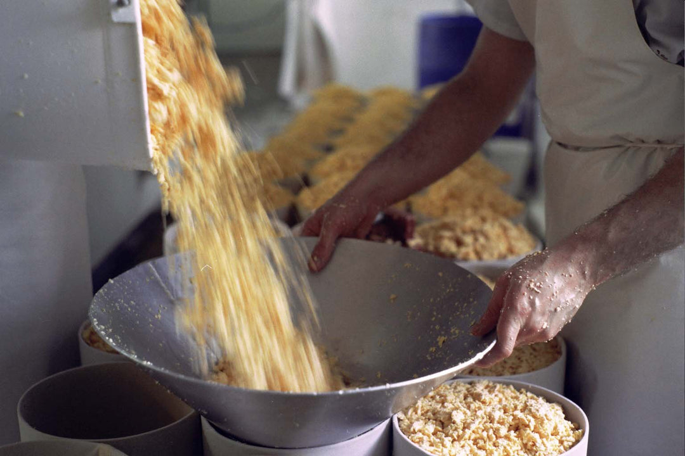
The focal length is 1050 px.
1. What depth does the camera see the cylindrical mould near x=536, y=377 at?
I'd estimate 1326 mm.
